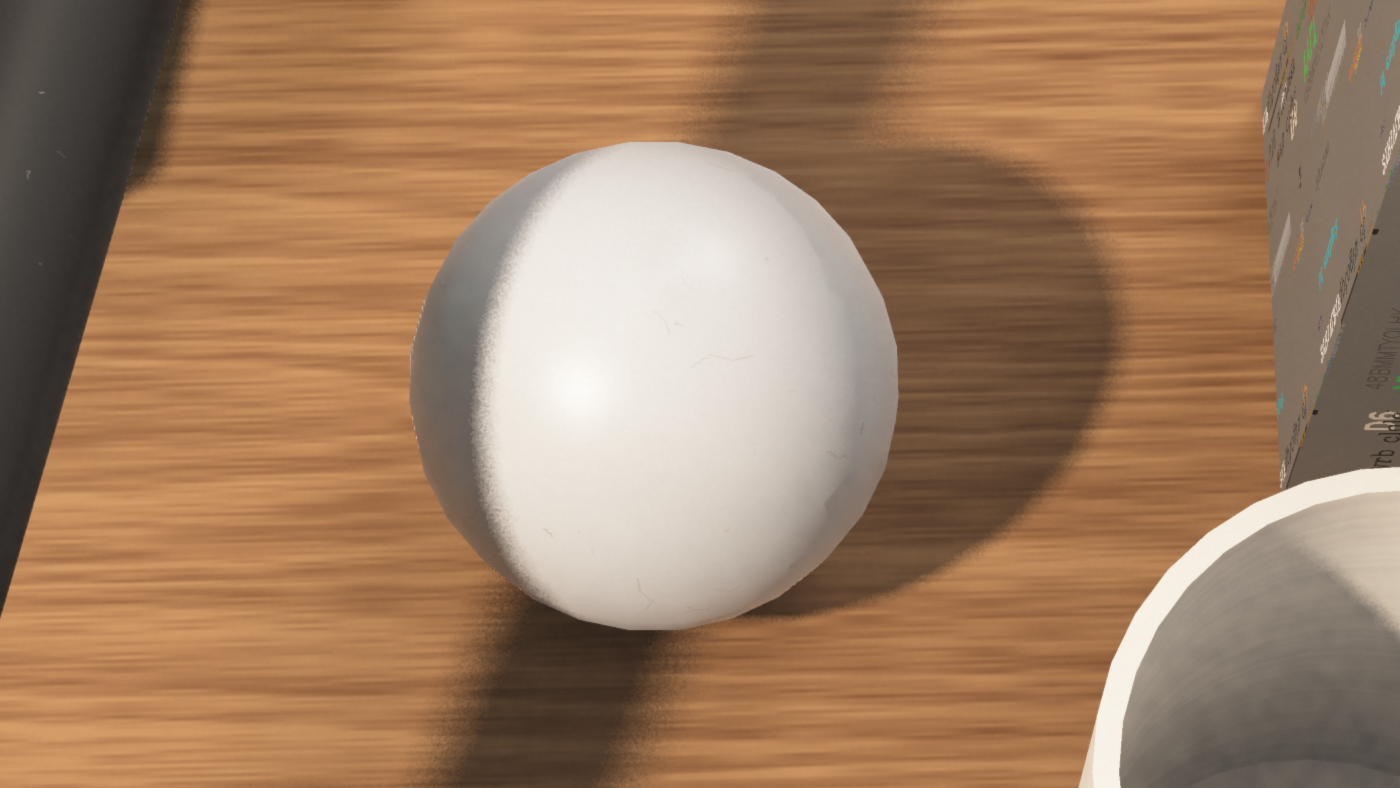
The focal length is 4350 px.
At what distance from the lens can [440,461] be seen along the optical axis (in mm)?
580

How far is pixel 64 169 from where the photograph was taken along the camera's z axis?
498 millimetres

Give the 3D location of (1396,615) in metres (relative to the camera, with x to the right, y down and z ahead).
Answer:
(0.088, 0.028, 0.550)

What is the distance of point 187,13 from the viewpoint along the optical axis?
2.146ft

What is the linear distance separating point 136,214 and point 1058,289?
13.6 centimetres

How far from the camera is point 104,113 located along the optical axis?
502 millimetres

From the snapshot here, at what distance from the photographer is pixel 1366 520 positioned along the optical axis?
52.1cm

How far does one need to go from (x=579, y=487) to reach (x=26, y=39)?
10.4cm

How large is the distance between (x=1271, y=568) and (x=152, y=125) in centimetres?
20.2

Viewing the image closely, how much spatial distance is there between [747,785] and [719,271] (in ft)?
0.268

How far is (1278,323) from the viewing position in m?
0.627

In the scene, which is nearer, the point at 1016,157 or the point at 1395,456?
the point at 1395,456

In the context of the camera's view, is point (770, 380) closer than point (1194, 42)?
Yes

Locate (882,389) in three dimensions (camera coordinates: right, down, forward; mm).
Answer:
(24, -1, 580)

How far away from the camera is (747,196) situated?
0.575 meters

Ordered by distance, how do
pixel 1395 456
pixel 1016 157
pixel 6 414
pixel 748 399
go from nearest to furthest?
pixel 6 414, pixel 748 399, pixel 1395 456, pixel 1016 157

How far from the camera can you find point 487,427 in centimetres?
56.9
